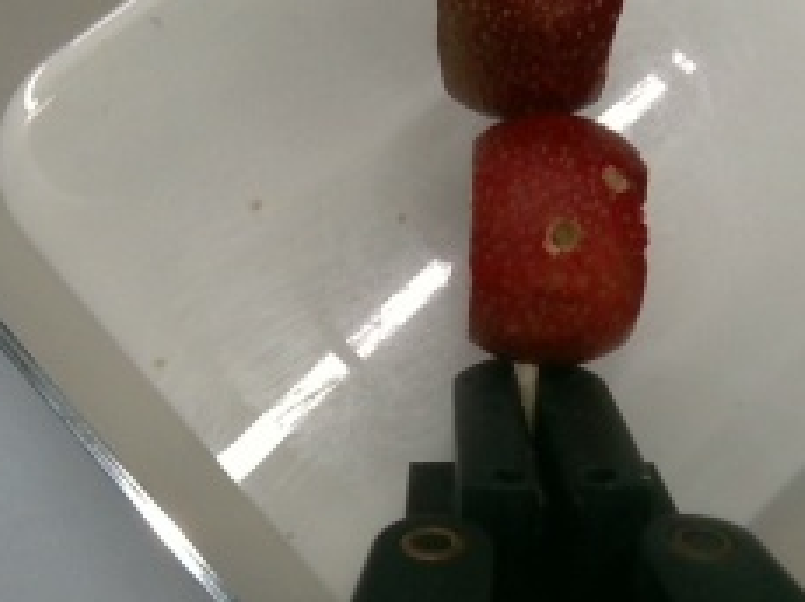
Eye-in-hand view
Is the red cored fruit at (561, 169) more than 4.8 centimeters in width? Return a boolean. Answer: false
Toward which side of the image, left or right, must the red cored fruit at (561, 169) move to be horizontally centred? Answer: left
